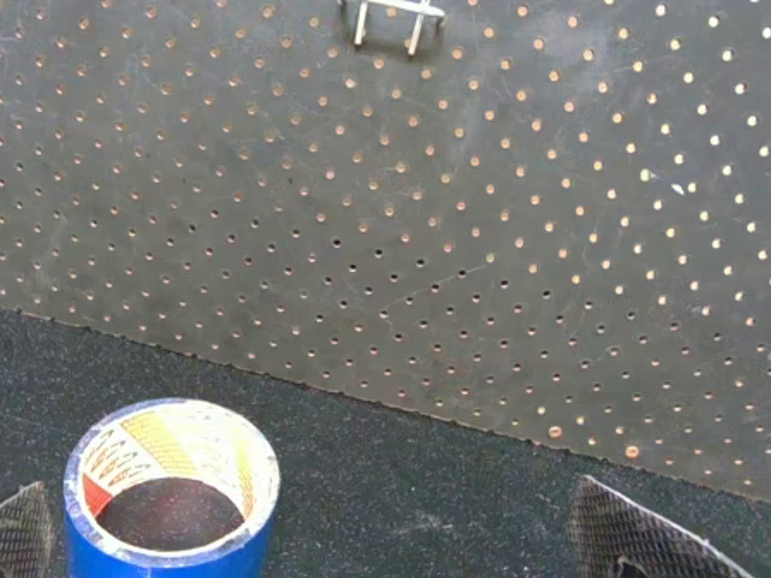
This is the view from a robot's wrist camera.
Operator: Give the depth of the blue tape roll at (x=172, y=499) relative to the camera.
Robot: 0.283 m
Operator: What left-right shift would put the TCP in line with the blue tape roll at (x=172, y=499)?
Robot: 0.073 m to the left
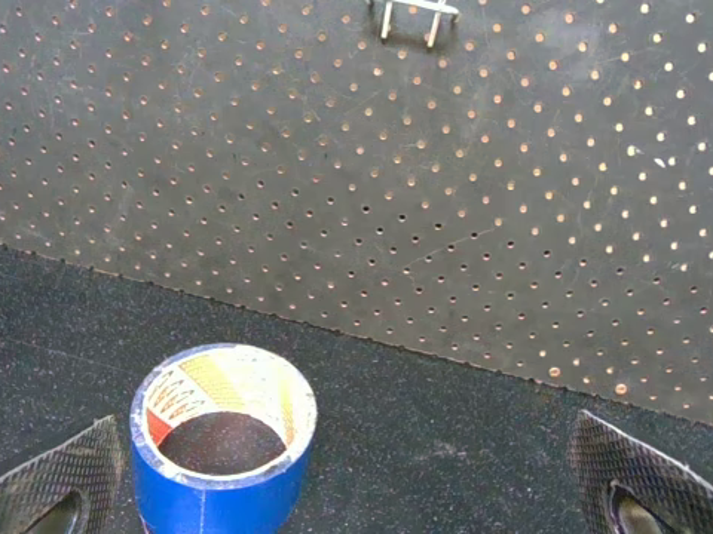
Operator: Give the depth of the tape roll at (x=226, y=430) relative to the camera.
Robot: 0.283 m
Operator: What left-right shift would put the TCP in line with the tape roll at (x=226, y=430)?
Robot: 0.073 m to the left
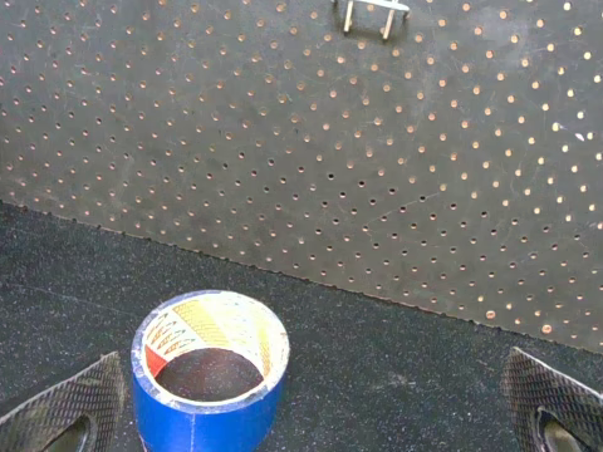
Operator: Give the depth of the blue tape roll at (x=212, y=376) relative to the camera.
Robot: 0.275 m
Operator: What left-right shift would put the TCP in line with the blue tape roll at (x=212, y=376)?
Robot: 0.070 m to the left
